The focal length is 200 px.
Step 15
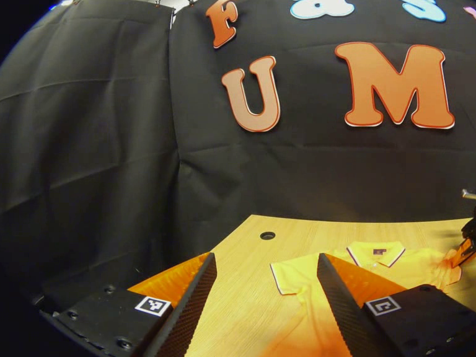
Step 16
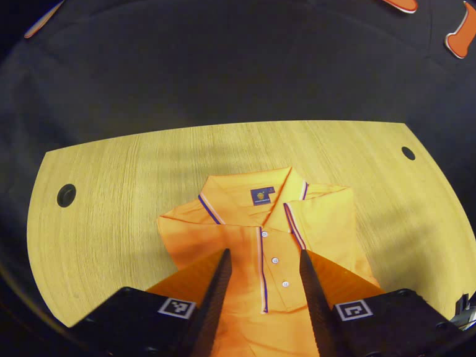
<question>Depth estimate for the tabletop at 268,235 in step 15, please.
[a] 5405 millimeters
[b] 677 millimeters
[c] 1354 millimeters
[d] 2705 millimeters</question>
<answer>b</answer>
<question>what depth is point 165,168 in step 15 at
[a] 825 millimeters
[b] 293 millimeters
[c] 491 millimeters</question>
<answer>a</answer>
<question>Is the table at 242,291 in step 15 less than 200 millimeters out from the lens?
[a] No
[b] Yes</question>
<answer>a</answer>
